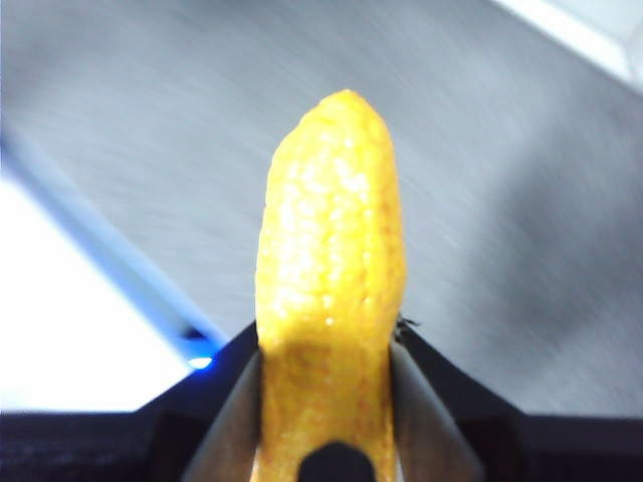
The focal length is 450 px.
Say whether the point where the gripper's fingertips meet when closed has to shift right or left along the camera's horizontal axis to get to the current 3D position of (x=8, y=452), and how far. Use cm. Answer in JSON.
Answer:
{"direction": "left", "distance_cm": 3.7}

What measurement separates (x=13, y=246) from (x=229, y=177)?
17.7 centimetres

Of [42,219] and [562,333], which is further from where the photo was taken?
[42,219]

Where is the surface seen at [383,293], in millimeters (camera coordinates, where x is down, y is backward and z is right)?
(12, -103, 12)

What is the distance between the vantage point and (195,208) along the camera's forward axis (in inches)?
12.36

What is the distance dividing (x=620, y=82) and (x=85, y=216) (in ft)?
1.183

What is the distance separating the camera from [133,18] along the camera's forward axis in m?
0.336

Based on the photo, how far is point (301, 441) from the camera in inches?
4.05

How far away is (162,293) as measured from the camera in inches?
12.36

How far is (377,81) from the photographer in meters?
0.294

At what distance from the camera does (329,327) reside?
10.1 cm

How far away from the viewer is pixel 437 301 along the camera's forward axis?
274 mm

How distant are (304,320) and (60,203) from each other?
12.18 inches

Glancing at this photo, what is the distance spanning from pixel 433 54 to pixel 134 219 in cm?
23.2

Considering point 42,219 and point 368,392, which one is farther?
point 42,219

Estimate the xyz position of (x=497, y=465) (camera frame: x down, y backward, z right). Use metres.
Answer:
(0.036, -0.072, 0.027)

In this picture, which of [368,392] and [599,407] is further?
[599,407]

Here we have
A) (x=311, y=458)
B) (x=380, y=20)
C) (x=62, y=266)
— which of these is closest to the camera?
(x=311, y=458)

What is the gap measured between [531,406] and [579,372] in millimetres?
32

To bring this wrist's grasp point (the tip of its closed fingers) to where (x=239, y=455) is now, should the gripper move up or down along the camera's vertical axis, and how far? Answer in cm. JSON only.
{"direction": "down", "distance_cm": 1.8}

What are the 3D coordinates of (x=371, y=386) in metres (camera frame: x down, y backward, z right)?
(0.034, -0.104, 0.010)

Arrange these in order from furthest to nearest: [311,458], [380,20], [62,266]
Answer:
[62,266], [380,20], [311,458]

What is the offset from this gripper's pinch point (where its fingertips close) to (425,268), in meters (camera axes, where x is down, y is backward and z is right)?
(-0.008, -0.144, 0.059)

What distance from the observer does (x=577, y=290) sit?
0.848 ft

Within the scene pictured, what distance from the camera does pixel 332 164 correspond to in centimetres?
10.2

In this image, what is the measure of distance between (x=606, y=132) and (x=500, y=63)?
2.87 inches

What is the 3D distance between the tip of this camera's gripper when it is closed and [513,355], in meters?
0.172
